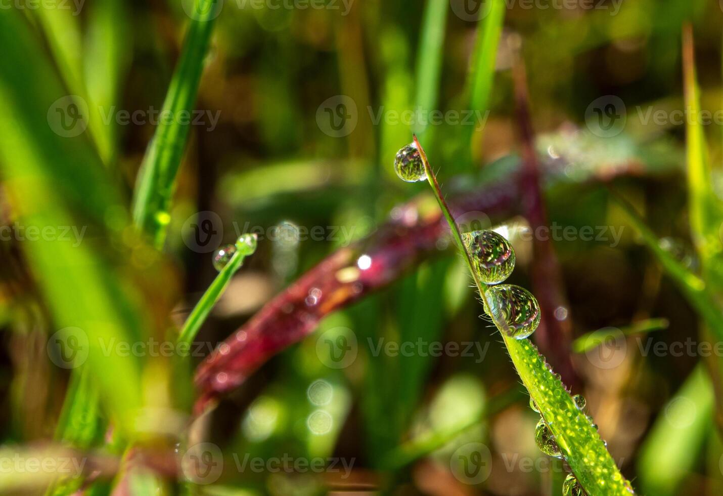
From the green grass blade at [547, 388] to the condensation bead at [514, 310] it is 0.004 m.
